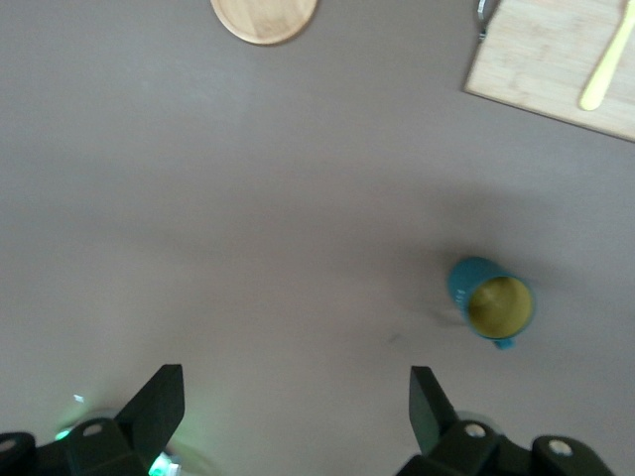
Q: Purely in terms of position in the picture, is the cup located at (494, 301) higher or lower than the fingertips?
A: Higher
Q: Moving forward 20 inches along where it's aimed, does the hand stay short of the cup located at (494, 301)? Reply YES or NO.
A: NO
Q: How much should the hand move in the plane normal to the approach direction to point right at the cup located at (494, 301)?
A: Right by 24 centimetres, down by 5 centimetres
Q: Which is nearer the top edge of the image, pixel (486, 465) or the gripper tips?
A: The gripper tips
